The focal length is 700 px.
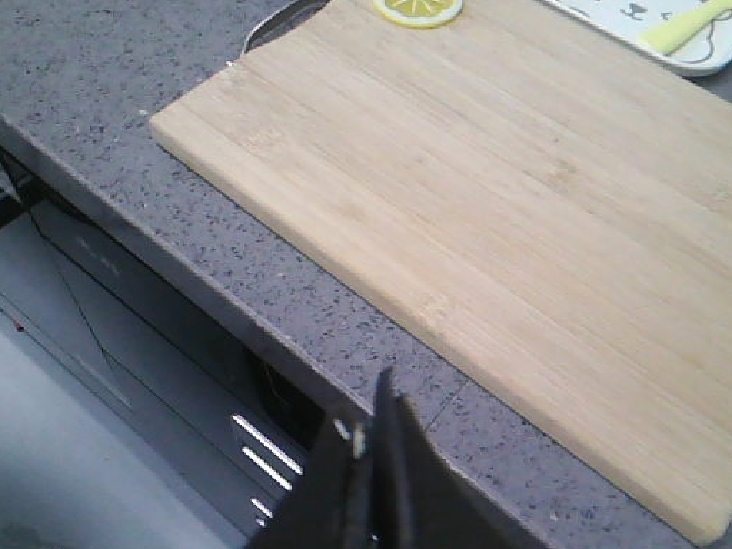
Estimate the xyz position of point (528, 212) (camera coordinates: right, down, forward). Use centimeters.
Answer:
(8.2, -3.2, 35.8)

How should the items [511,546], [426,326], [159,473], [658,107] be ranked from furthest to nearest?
[159,473] → [658,107] → [426,326] → [511,546]

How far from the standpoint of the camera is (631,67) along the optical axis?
423 millimetres

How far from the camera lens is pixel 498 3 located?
448 mm

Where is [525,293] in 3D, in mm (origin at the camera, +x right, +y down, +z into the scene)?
(75, 9, 331)

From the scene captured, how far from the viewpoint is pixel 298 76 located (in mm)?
399

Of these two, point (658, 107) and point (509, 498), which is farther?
point (658, 107)

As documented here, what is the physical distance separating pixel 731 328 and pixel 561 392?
0.09 m

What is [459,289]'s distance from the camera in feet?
1.08

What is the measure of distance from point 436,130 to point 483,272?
93 millimetres

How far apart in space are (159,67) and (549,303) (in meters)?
0.26

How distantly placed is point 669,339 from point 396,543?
0.912ft

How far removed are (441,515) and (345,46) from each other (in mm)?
373

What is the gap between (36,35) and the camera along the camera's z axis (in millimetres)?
425

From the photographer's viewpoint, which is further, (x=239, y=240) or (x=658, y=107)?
(x=658, y=107)

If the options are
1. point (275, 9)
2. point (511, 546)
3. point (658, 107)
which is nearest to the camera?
point (511, 546)

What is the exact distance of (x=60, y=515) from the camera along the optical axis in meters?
1.05

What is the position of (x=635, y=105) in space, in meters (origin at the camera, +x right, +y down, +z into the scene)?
(0.154, -0.097, 0.407)

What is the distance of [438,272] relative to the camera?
0.33 meters

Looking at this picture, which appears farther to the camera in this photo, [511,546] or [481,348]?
[481,348]

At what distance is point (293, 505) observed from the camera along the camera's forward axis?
0.274ft

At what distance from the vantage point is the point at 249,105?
38.5cm

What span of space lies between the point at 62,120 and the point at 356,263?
0.19m
